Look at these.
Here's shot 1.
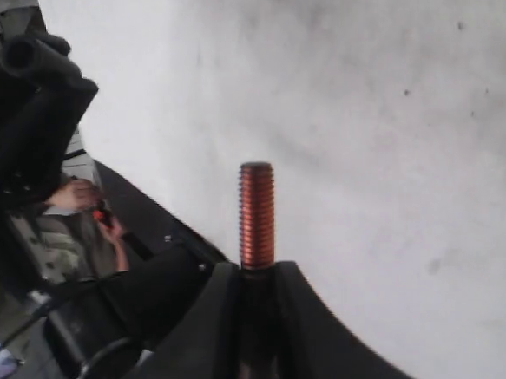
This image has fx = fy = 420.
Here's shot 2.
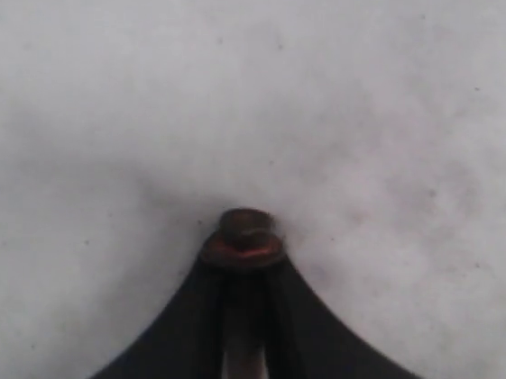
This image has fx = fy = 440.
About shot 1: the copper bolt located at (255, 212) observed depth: 11 cm
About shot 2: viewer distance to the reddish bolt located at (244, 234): 11 cm
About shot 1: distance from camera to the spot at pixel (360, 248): 26 cm
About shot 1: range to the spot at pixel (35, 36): 18 cm
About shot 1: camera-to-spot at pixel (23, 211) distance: 22 cm
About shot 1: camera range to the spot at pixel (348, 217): 26 cm
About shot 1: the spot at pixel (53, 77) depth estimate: 18 cm
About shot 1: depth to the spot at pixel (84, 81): 19 cm
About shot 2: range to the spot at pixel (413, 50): 11 cm
